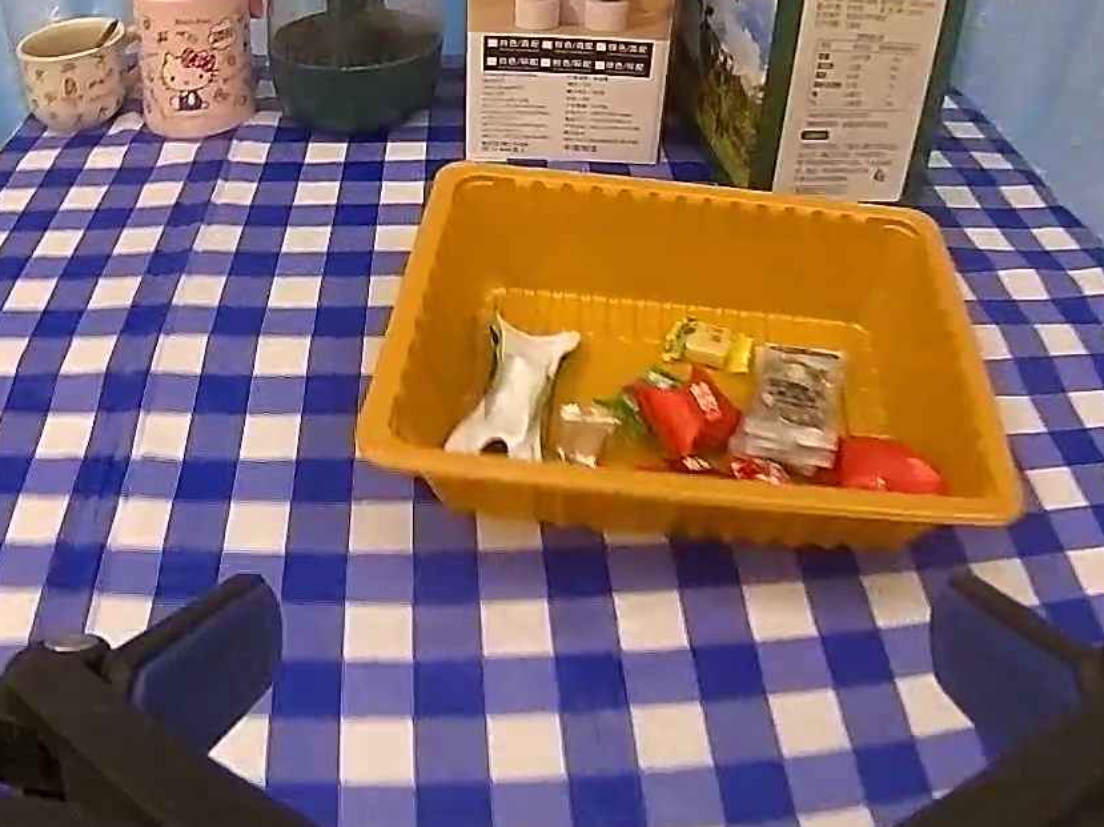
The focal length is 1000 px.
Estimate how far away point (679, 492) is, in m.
0.374
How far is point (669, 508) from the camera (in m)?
0.410
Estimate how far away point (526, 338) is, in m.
0.507
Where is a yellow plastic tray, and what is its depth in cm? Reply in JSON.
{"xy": [615, 260], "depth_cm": 54.2}
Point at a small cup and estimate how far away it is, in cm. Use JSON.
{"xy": [75, 79], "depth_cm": 63.4}
